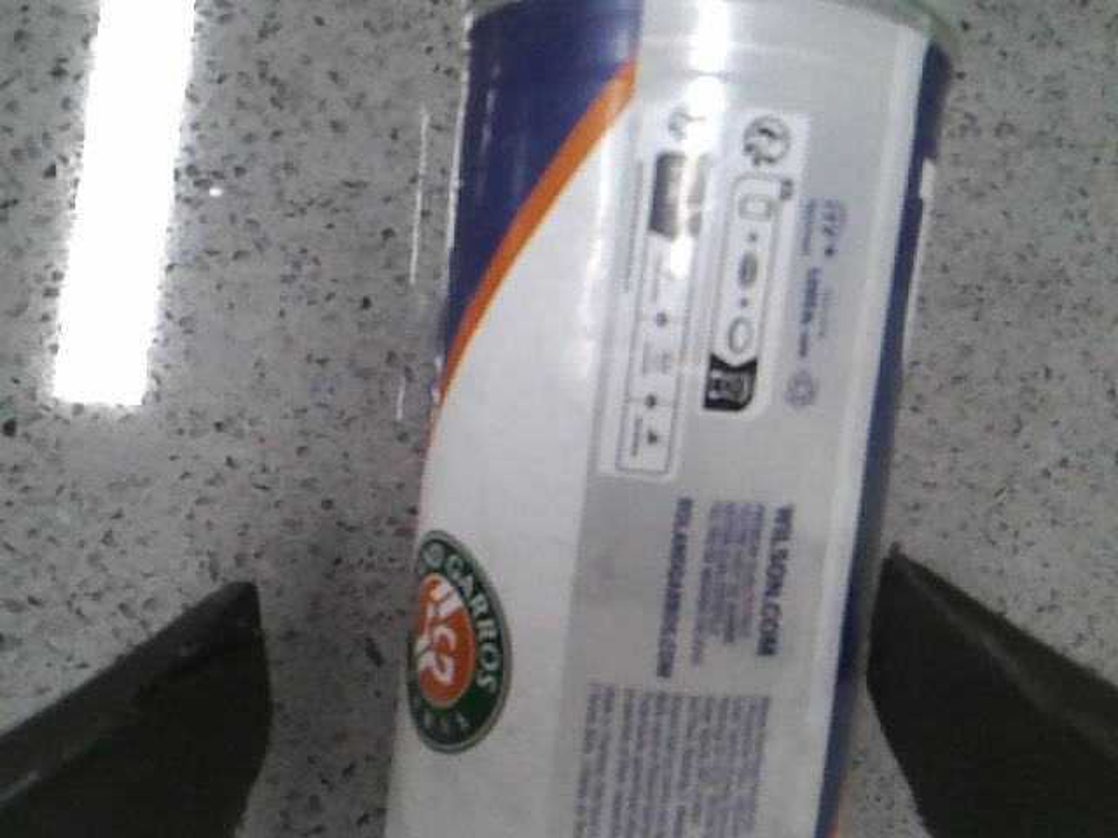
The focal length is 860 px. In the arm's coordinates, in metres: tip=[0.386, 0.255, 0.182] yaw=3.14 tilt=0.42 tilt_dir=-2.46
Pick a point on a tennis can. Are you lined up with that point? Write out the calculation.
Tennis can: at (692, 187)
Going straight down, the gripper lands at: (575, 634)
Offset right in the image ≈ 0.004 m
Offset up in the image ≈ 0.055 m
Image right, in the arm's axes = (cos(yaw), sin(yaw)) = (cos(3.14), sin(3.14)) = (-1.000, 0.002)
Image up, in the arm's axes = (-sin(yaw), cos(yaw)) = (-0.002, -1.000)
Move = offset right × image right + offset up × image up = 0.004 × (-1.000, 0.002) + 0.055 × (-0.002, -1.000) = (-0.004, -0.055) m
New position = tip + move = (0.386, 0.255) + (-0.004, -0.055) = (0.382, 0.200) m
Distance to move = √((-0.004)² + (-0.055)²) = 0.055 m
Lined up (within 0.02 m)? 0.055 ≥ 0.02, so no
